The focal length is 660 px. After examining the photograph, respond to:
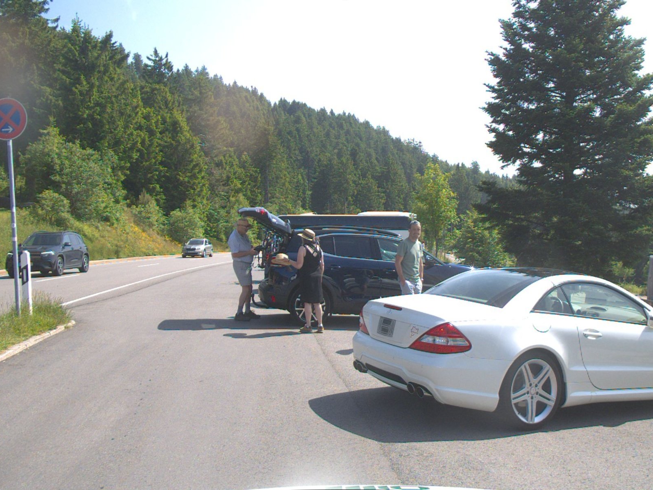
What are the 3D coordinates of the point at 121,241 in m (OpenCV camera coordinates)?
(-16.61, -0.30, 53.84)

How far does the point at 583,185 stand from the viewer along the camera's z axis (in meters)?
18.6

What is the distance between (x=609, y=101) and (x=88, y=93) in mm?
47054

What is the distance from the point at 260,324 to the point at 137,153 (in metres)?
68.1

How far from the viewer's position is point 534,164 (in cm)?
2014

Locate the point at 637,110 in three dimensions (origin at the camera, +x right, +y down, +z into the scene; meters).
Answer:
(8.61, -3.55, 18.01)

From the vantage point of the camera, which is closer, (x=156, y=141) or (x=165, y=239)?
(x=165, y=239)

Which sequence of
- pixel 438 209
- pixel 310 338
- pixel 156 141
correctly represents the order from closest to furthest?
pixel 310 338 < pixel 438 209 < pixel 156 141

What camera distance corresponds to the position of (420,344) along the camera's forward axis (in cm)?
556

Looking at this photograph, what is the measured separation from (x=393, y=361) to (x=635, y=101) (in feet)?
54.0

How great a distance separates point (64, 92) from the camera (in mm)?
60145

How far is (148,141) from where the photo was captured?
7672cm

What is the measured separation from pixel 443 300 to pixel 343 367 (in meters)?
2.25

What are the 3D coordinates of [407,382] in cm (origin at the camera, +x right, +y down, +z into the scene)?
(69, 112, 563)

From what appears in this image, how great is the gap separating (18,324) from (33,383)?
9.80ft

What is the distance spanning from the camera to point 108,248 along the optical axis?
49.3 metres

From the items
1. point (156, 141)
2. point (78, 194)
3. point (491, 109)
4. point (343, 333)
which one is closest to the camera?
point (343, 333)

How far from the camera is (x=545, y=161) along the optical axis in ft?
63.0

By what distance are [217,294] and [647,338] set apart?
39.4 feet

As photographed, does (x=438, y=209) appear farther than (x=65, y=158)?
No

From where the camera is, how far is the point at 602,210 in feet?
59.7

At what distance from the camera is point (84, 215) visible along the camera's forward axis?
53.0 m

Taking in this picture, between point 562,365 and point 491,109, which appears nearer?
point 562,365
